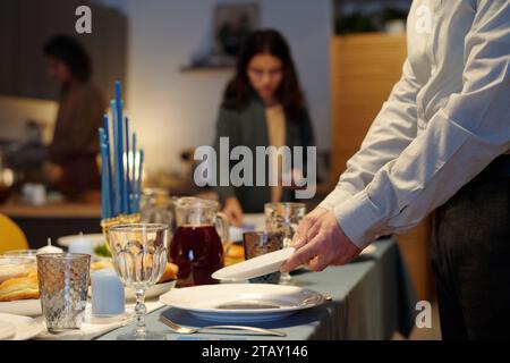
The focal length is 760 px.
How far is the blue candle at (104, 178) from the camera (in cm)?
148.0
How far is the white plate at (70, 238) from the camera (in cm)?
180.7
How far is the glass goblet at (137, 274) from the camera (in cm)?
94.7
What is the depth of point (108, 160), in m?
1.490
